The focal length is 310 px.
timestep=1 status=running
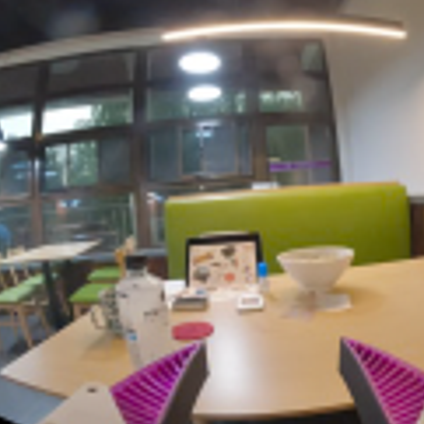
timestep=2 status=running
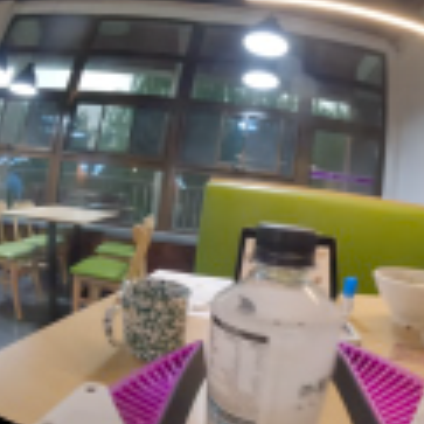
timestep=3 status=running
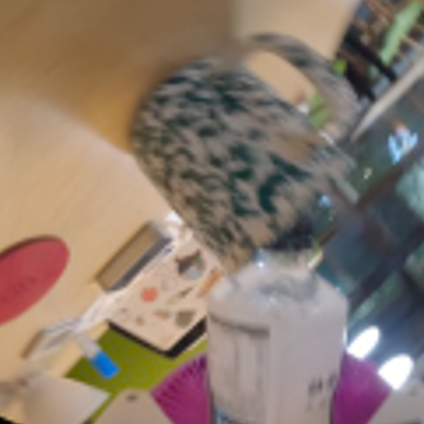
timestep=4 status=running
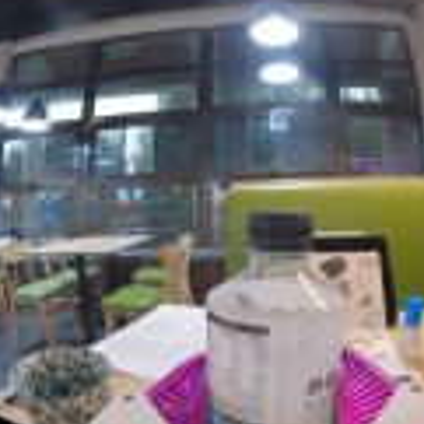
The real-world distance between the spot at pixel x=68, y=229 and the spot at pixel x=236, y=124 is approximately 2.2 m.
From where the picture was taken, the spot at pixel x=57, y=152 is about 3.4 m away.
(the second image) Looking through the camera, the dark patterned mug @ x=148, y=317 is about 0.3 m away.
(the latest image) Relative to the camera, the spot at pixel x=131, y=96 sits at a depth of 3.2 m.
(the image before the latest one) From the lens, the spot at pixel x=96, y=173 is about 0.2 m away.
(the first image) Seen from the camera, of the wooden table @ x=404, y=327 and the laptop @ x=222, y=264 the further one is the laptop.
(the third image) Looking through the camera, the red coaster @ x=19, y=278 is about 0.2 m away.
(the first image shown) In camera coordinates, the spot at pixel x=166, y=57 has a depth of 3.3 m.
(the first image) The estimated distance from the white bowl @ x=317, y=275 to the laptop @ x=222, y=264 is 0.3 m.
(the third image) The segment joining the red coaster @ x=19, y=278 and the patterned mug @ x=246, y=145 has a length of 0.2 m.
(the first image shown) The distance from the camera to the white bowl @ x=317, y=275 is 0.7 m.
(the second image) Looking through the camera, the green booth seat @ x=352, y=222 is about 1.2 m away.
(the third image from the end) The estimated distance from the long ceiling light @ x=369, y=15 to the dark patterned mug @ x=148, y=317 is 1.3 m.
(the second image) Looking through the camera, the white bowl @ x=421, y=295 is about 0.4 m away.
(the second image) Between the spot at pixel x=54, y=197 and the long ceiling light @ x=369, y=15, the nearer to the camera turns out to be the long ceiling light @ x=369, y=15.
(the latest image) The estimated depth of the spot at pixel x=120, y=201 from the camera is 3.2 m.
